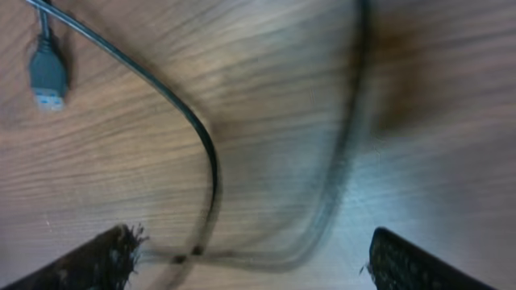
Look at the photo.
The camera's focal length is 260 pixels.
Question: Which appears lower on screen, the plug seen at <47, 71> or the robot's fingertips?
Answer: In the 2D image, the robot's fingertips appear lower than the plug seen at <47, 71>.

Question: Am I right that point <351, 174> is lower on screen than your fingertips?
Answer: No.

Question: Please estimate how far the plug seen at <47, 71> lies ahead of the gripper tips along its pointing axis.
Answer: 3.0 in along the approach axis.

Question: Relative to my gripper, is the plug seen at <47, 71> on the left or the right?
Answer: Left for the plug seen at <47, 71>.

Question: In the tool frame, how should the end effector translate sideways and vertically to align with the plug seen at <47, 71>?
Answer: It's 4.6 in to the left and 1.9 in up.

